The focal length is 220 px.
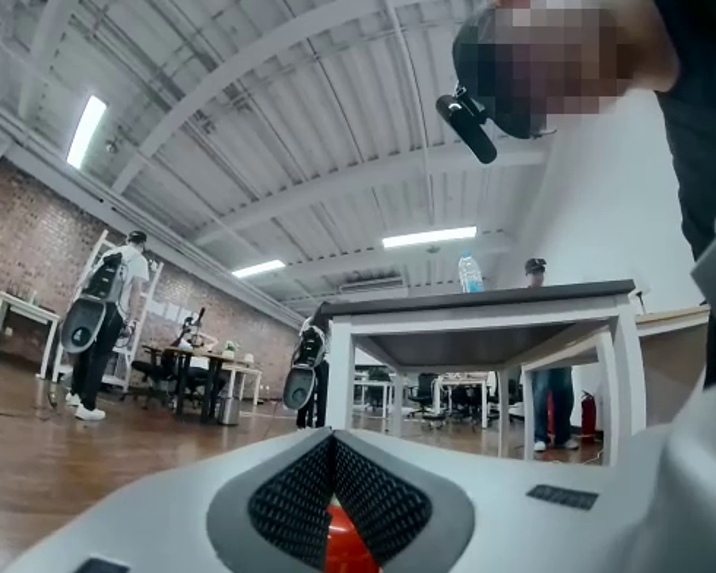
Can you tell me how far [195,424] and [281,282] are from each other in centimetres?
359.4

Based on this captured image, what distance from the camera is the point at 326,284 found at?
5.010m

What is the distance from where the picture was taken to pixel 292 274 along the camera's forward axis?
14.437ft

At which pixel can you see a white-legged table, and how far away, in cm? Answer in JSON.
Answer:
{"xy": [475, 307], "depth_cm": 46.5}

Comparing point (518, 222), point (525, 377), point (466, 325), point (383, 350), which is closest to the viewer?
point (466, 325)

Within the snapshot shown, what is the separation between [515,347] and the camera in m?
0.822

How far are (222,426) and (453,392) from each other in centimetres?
413.3

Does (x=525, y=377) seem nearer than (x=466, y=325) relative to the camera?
No

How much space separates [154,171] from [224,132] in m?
1.291

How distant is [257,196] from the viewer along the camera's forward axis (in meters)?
2.842

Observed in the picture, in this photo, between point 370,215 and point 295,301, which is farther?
point 295,301

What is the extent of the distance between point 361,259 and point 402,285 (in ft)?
3.583

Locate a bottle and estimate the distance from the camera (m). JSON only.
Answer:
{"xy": [469, 271], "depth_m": 0.637}

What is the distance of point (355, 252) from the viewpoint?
4.111 metres

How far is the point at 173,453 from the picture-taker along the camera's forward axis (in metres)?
0.792

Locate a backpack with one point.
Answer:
[82, 326]

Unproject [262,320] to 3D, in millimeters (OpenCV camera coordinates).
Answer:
(-2395, 834, 5153)

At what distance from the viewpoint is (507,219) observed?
10.276 feet

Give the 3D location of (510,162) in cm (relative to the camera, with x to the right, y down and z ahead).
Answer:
(160.9, -132.3, 199.6)

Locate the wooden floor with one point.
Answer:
(2, 480)

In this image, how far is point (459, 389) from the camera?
3947mm
